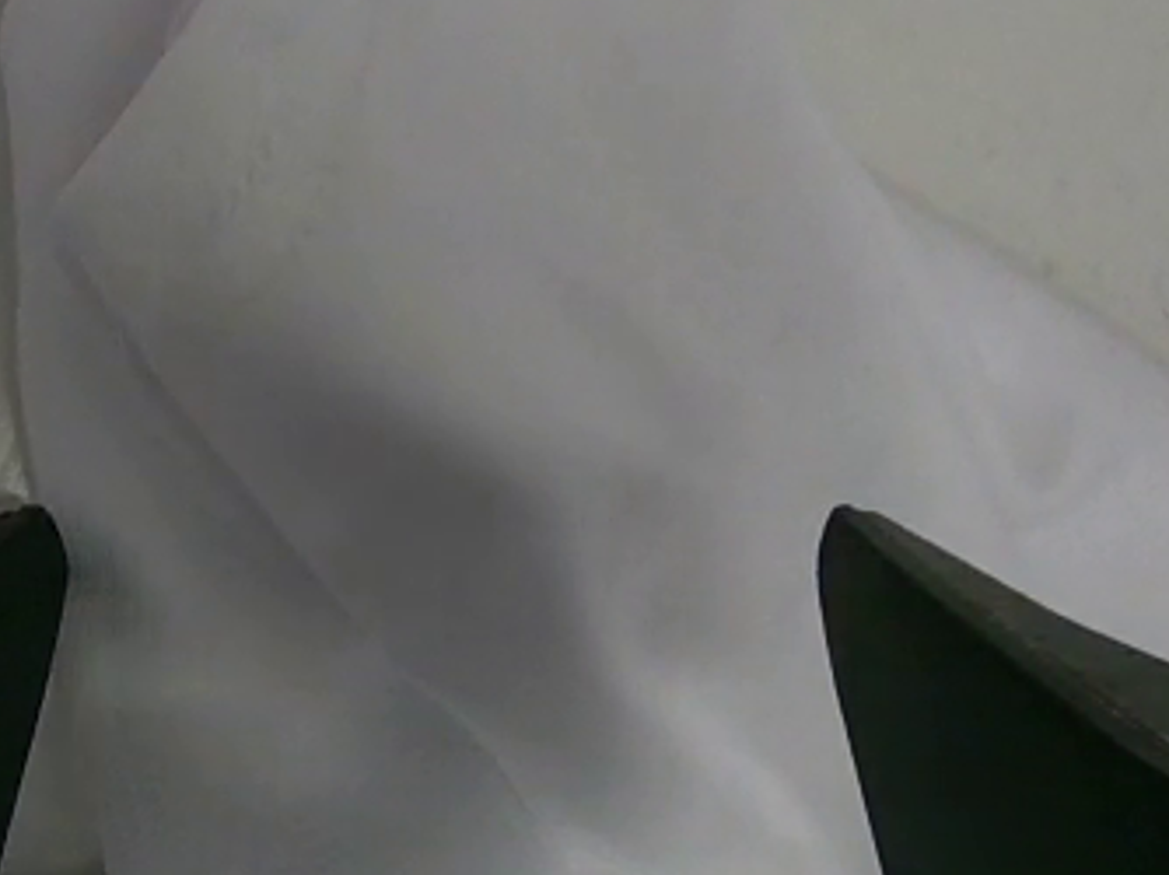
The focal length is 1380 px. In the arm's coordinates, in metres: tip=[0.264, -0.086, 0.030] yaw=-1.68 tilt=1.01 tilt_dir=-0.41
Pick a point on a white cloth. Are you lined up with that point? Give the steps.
White cloth: at (477, 313)
Where the gripper would land, going straight down: (365, 535)
Error right in the picture ≈ 0.015 m
Error up in the picture ≈ 0.028 m
Picture right, in the arm's axes = (cos(yaw), sin(yaw)) = (cos(-1.68), sin(-1.68)) = (-0.109, -0.994)
Picture up, in the arm's axes = (-sin(yaw), cos(yaw)) = (0.994, -0.109)
Move = error right × picture right + error up × picture up = 0.015 × (-0.109, -0.994) + 0.028 × (0.994, -0.109) = (0.026, -0.018) m
Target = tip + move = (0.264, -0.086) + (0.026, -0.018) = (0.290, -0.104) m
Length of the move = √(0.026² + (-0.018)²) = 0.032 m
Lined up (within 0.02 m)? 0.032 ≥ 0.02, so no
